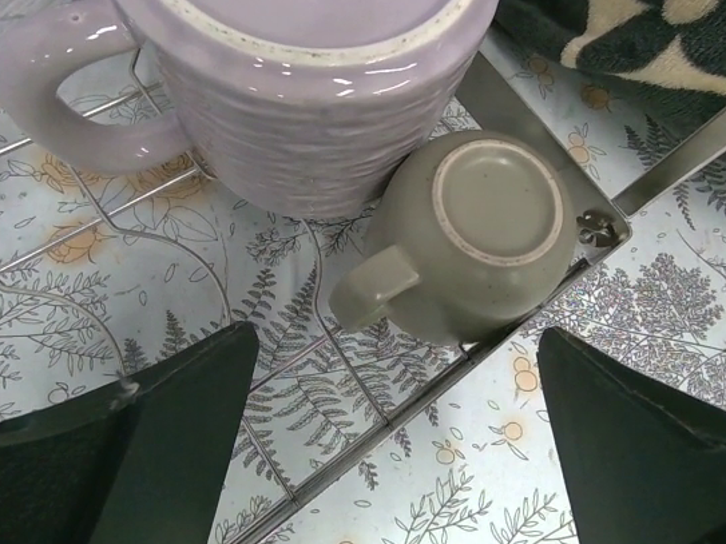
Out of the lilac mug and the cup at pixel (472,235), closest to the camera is the lilac mug.
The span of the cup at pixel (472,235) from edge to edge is 2.3 inches.
